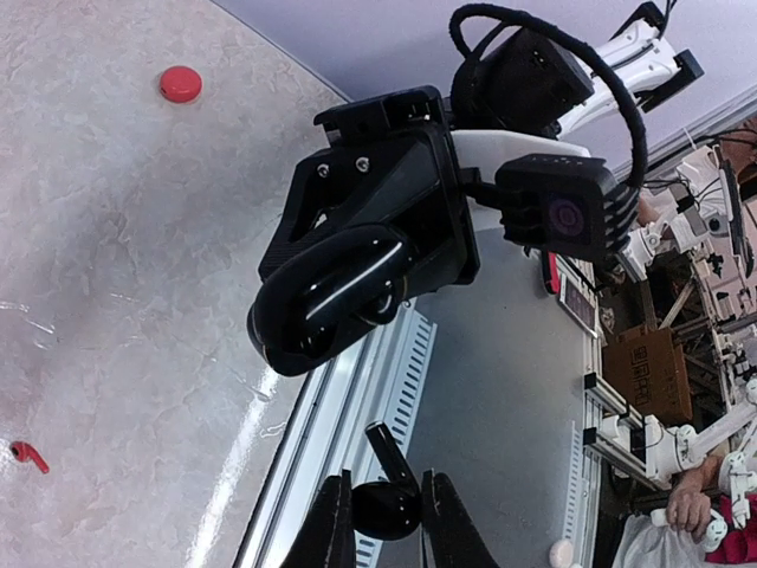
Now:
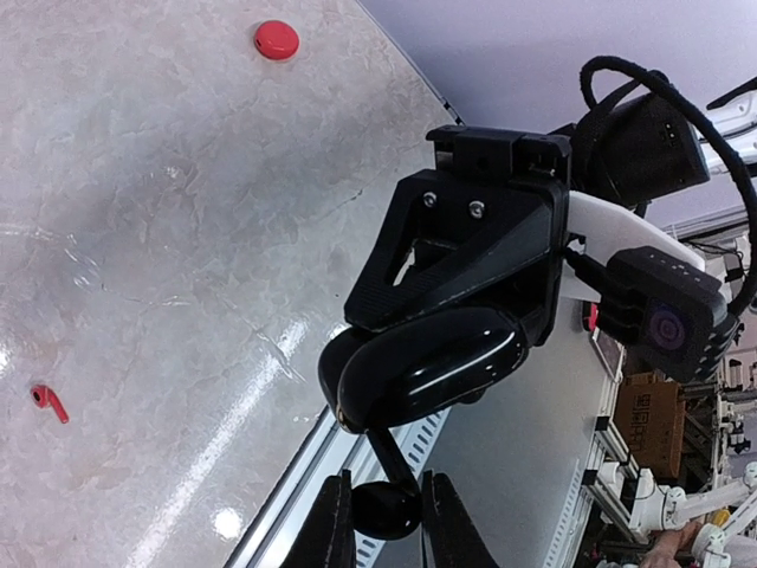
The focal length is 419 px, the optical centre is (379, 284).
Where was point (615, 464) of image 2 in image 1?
[615, 418]
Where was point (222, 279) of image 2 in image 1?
[167, 314]
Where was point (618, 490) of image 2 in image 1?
[625, 443]
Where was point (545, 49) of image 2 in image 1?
[443, 32]
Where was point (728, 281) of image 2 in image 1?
[680, 210]
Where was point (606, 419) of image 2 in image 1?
[593, 376]
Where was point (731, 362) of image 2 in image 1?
[718, 295]
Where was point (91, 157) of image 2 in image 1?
[29, 227]
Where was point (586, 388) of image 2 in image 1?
[565, 350]
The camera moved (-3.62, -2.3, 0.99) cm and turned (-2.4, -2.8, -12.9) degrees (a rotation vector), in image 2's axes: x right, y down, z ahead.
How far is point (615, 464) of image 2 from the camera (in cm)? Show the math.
Same point in image 1: (615, 418)
Lens distortion: too large to triangulate
Estimated depth ≈ 68.4 cm
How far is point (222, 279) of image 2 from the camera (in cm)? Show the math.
Same point in image 1: (167, 314)
Lens distortion: too large to triangulate
Estimated depth ≈ 31.2 cm
